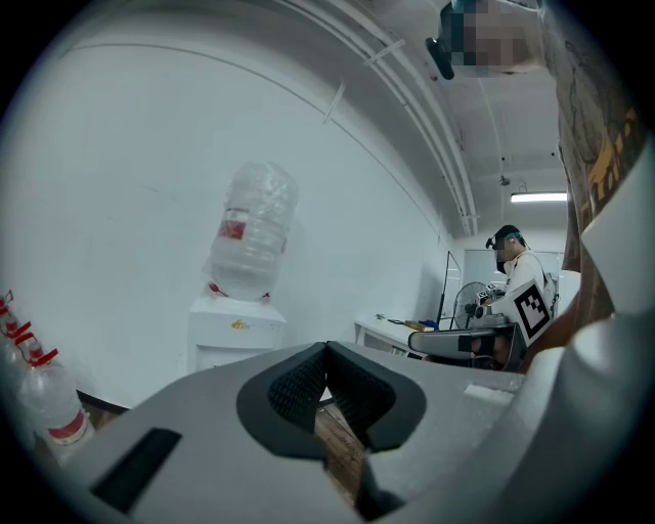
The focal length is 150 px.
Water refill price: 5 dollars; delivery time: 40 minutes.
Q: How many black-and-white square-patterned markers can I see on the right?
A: Just one.
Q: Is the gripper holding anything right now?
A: No, its dark jaws aren't holding anything.
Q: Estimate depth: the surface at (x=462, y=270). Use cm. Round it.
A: It's roughly 295 centimeters from the lens.
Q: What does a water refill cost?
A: A water refill costs 5 dollars.
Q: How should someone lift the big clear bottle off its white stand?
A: Hold it firmly with both hands and keep it steady, since it could be heavy and awkward if there's water inside.
